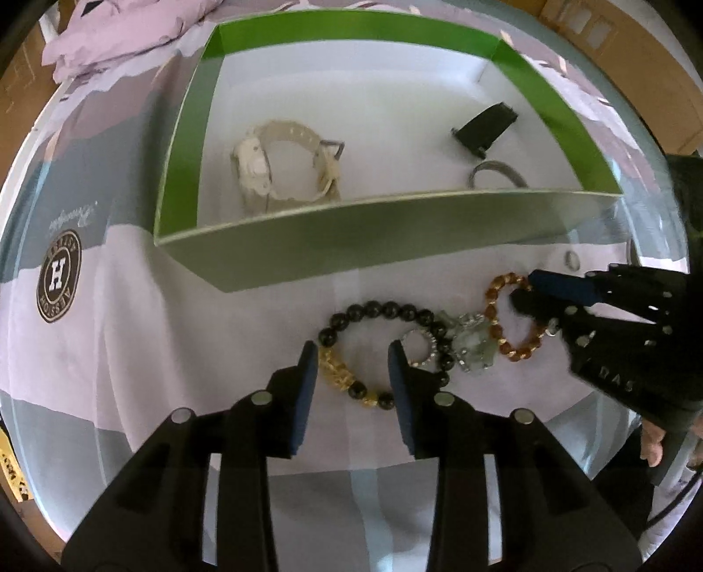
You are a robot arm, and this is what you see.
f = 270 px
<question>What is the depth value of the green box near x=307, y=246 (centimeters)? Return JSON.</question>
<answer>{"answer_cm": 10.7}</answer>
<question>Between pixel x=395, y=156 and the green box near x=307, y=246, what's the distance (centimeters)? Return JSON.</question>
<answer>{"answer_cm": 11.3}</answer>
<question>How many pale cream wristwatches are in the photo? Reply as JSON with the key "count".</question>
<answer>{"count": 1}</answer>
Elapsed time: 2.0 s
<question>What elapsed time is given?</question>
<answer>The elapsed time given is 2.0 s.</answer>
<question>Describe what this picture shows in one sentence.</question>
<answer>Black robot grippers reach over a striped cloth where beaded jewellery lies beside an open green-rimmed box holding a watch and other small items.</answer>
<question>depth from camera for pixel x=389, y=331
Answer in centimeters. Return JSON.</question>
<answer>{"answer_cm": 14.5}</answer>
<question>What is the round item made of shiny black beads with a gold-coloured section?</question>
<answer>It is a beaded bracelet.</answer>
